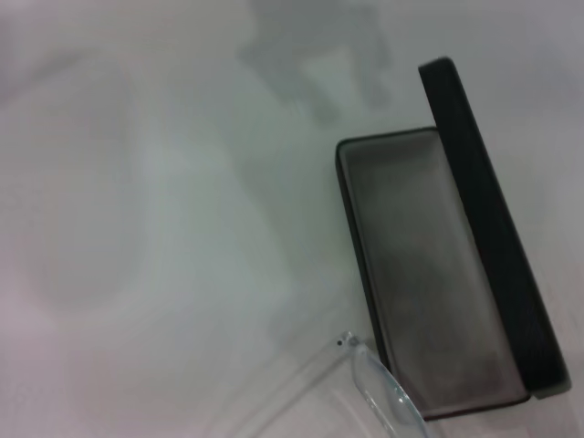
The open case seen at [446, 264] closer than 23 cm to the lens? No.
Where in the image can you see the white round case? Not visible.
